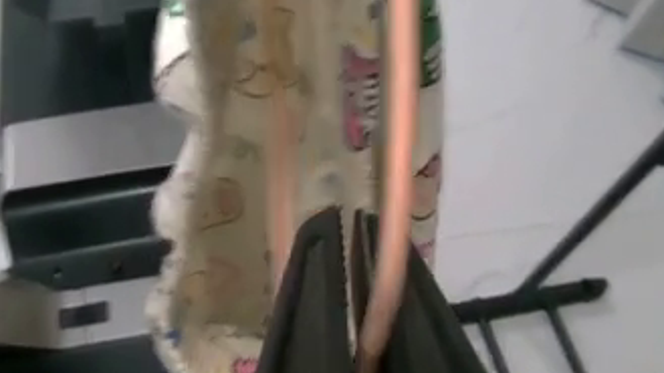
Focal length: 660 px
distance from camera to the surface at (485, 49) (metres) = 1.6
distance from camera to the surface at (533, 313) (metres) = 1.2
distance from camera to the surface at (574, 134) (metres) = 1.5
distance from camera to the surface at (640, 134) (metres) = 1.5
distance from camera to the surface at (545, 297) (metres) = 1.2
